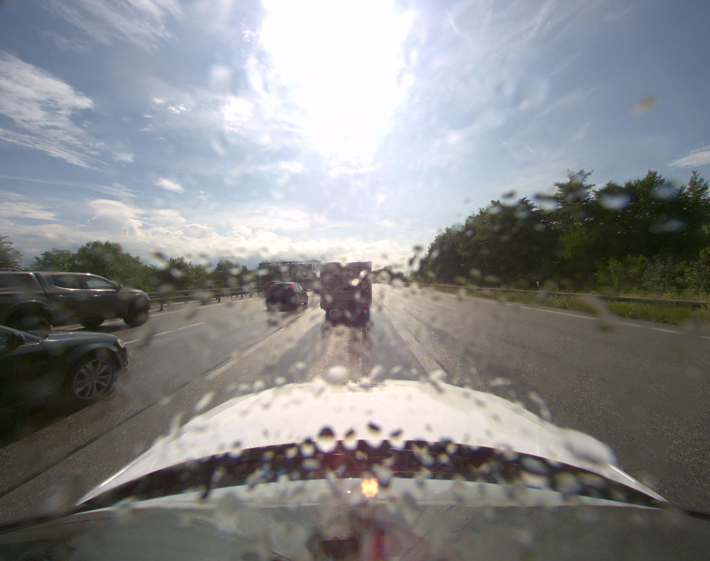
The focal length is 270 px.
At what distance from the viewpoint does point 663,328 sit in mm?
7860

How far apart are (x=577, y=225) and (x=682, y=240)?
10714 mm

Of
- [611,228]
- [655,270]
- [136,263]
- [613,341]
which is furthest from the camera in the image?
[136,263]

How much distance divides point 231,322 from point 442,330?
759 cm

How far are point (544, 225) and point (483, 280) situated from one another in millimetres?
8655

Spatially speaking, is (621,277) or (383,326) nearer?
(383,326)

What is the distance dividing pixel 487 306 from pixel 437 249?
98.6 ft

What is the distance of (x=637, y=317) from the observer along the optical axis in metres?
9.79

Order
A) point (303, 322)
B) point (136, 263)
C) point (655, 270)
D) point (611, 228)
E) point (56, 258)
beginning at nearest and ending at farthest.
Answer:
point (303, 322) → point (655, 270) → point (611, 228) → point (56, 258) → point (136, 263)

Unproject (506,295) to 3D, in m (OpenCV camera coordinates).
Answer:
(10.47, 1.20, 18.98)

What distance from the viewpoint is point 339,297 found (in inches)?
423

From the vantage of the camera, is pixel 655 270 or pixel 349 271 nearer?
pixel 349 271

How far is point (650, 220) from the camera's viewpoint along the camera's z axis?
18619 mm

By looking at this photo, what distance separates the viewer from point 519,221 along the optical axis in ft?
77.8

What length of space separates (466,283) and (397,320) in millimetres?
26103

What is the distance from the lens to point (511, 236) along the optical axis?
78.6ft

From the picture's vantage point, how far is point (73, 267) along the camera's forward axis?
3585cm

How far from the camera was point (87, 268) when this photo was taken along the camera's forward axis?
37.0 m

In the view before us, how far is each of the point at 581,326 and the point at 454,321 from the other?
368 centimetres

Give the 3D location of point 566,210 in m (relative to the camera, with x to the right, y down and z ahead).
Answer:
(16.45, -5.36, 21.15)

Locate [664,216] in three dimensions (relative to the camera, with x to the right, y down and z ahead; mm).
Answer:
(21296, -4279, 18553)

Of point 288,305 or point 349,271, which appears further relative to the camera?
point 288,305

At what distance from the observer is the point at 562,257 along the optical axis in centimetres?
1805
